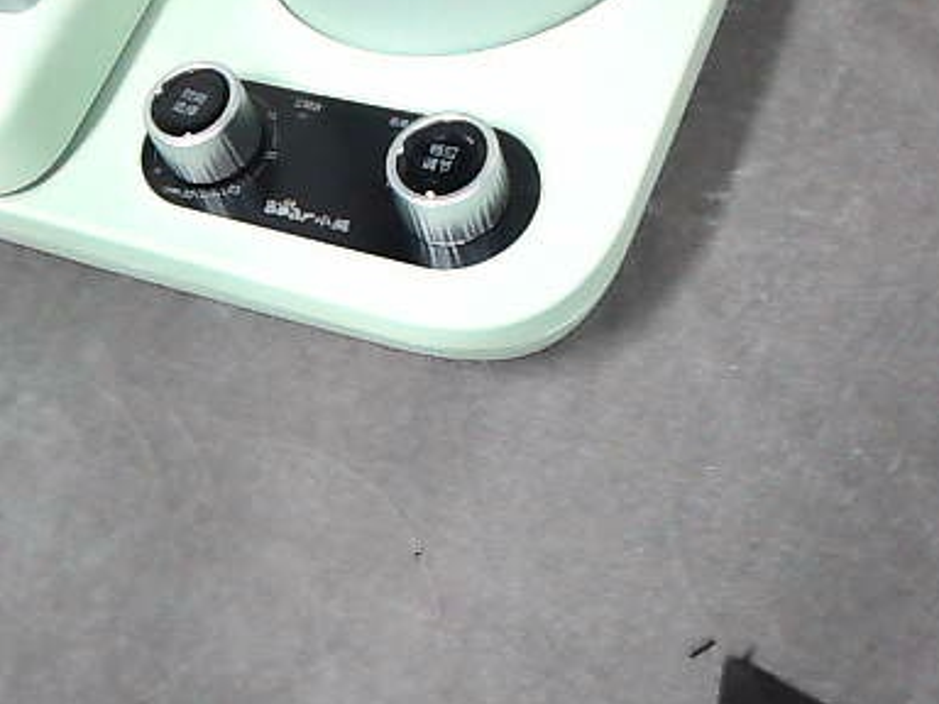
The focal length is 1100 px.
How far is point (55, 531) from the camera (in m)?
0.384
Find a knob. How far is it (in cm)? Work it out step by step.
Location: (204, 121)
Opposite edges: (170, 73), (236, 173)
Size in pixels = √((236 − 170)² + (173 − 73)²) = 120 px
Physical size ≈ 3.8 cm
Distance = focal length × physical size / size in pixels = 1100 × 3.8 / 120 = 34.8 cm
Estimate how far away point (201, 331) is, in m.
0.401
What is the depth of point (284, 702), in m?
0.338
